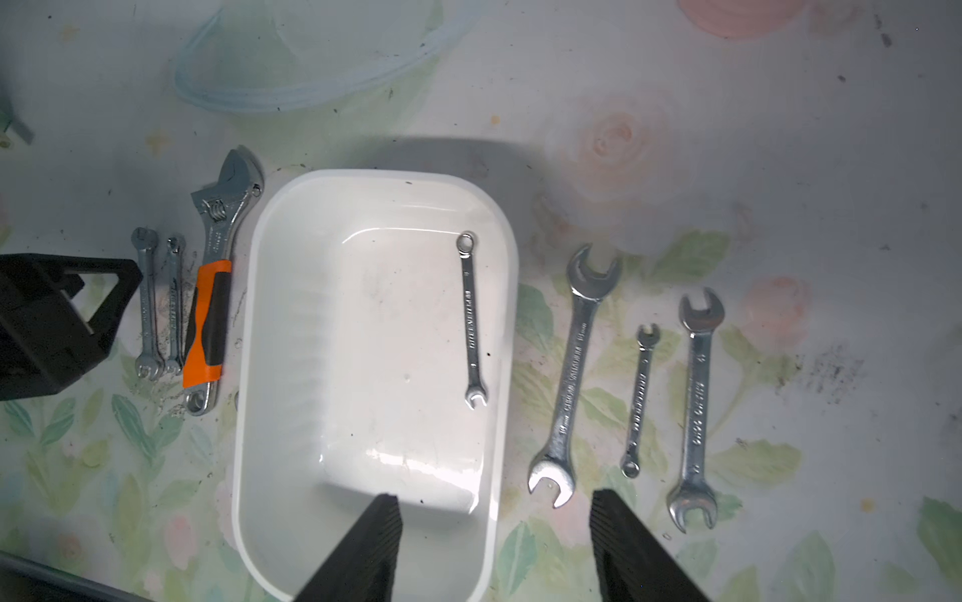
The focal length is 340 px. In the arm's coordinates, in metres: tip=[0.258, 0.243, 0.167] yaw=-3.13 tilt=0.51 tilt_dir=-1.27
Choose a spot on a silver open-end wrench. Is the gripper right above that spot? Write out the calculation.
Silver open-end wrench: at (476, 394)
Spot straight below the gripper: (519, 388)
Error right in the picture ≈ -0.032 m
Error up in the picture ≈ -0.005 m
Picture right, in the arm's axes = (cos(yaw), sin(yaw)) = (cos(-3.13), sin(-3.13)) = (-1.000, -0.012)
Picture up, in the arm's axes = (-sin(yaw), cos(yaw)) = (0.012, -1.000)
Move = error right · picture right + error up · picture up = -0.032 · (-1.000, -0.012) + (-0.005) · (0.012, -1.000) = (0.032, 0.005) m
New position = tip + move = (0.258, 0.243) + (0.032, 0.005) = (0.290, 0.248) m
Distance to move = √(0.032² + 0.005²) = 0.032 m
Lined up (within 0.02 m)? 0.032 ≥ 0.02, so no
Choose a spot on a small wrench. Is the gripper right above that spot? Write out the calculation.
Small wrench: at (646, 339)
Spot straight below the gripper: (519, 388)
Error right in the picture ≈ 0.088 m
Error up in the picture ≈ 0.035 m
Picture right, in the arm's axes = (cos(yaw), sin(yaw)) = (cos(-3.13), sin(-3.13)) = (-1.000, -0.012)
Picture up, in the arm's axes = (-sin(yaw), cos(yaw)) = (0.012, -1.000)
Move = error right · picture right + error up · picture up = 0.088 · (-1.000, -0.012) + 0.035 · (0.012, -1.000) = (-0.088, -0.036) m
New position = tip + move = (0.258, 0.243) + (-0.088, -0.036) = (0.170, 0.207) m
Distance to move = √((-0.088)² + (-0.036)²) = 0.095 m
Lined up (within 0.02 m)? 0.095 ≥ 0.02, so no
